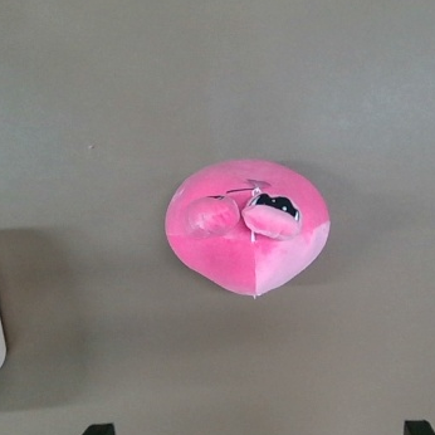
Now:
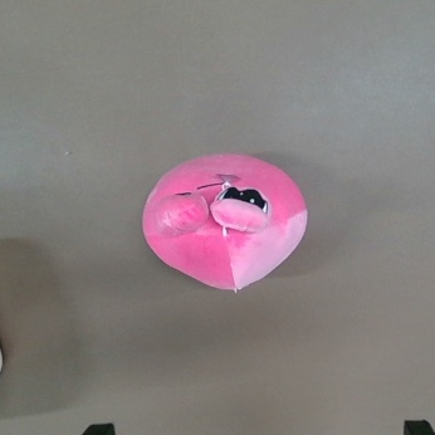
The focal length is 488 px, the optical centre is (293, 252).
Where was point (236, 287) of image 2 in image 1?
[256, 293]
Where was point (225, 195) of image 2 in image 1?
[258, 201]
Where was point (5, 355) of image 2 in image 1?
[9, 346]
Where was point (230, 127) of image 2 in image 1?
[257, 133]
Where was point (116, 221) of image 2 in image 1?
[134, 219]
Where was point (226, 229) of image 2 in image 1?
[255, 235]
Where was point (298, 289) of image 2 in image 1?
[312, 299]
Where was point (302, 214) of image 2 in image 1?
[326, 225]
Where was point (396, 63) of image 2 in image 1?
[426, 83]
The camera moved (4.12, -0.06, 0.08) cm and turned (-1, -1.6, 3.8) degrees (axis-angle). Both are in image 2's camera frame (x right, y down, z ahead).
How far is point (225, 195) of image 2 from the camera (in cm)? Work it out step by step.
Same point in image 1: (258, 201)
Lens distortion: small
With the camera's turn undone = (258, 201) rotated by (1, 1.6, -3.8) degrees = (268, 194)
Shift in x = 268 − 225 = 43 px
Pixels from centre = 268 − 293 = -25 px
Depth = (focal length × move right − pixels from centre × move ahead) / shift = (488 × 4.12 − (-25) × 0.08) / 43 = (2010.56 − (-2)) / 43 = 2012.56 / 43 = 46.8 cm
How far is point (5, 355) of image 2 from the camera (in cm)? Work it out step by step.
Same point in image 1: (9, 346)
Lens distortion: small
With the camera's turn undone = (9, 346) rotated by (1, 1.6, -3.8) degrees = (34, 354)
Shift in x = 34 − 5 = 29 px
Pixels from centre = 34 − 293 = -259 px
Depth = (focal length × move right − pixels from centre × move ahead) / shift = (488 × 4.12 − (-259) × 0.08) / 29 = (2010.56 − (-20.72)) / 29 = 2031.28 / 29 = 70.0 cm
